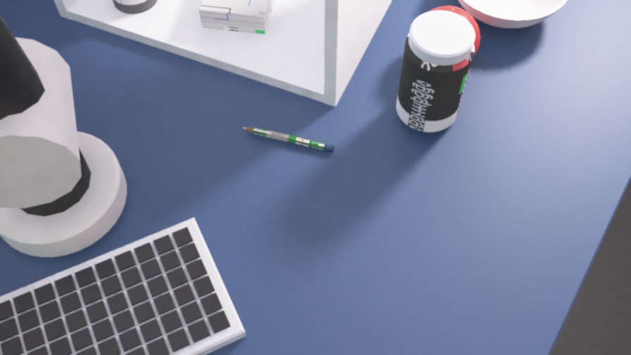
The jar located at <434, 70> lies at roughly 64.8 cm from the camera.
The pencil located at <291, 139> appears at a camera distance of 72.1 cm.
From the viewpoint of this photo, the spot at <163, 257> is 63.5 cm away.
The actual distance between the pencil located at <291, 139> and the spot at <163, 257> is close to 18.6 cm.
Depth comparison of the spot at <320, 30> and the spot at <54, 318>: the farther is the spot at <320, 30>.
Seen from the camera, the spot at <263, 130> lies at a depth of 72.7 cm.
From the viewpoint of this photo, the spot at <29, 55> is 57.0 cm away.
